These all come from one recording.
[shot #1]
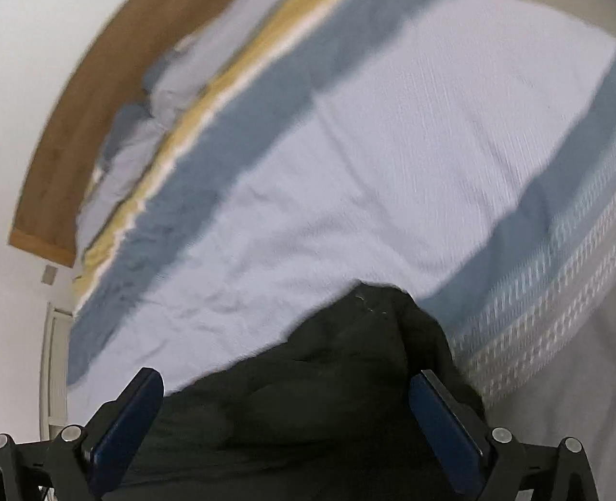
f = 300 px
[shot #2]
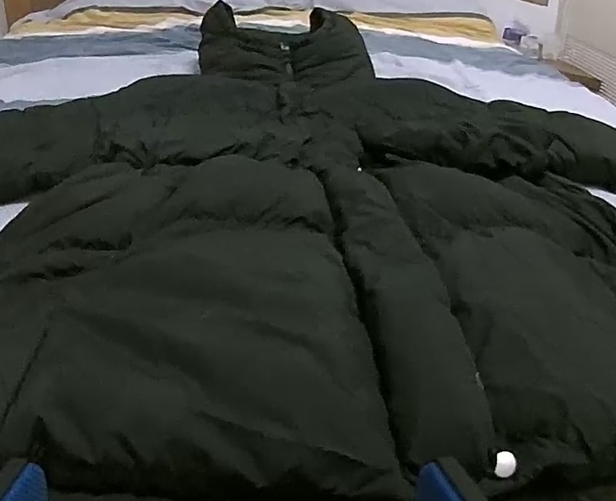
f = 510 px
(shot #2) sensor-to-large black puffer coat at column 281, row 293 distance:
247 millimeters.
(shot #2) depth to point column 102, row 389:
182 millimeters.
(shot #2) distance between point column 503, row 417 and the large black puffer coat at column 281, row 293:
124 millimeters.
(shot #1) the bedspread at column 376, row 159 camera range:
304 millimeters.
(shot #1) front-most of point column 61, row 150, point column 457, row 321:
Point column 457, row 321.
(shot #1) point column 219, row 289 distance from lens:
387 millimeters.
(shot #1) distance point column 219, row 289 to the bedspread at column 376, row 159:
260 millimeters.
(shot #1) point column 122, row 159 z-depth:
930 millimeters.
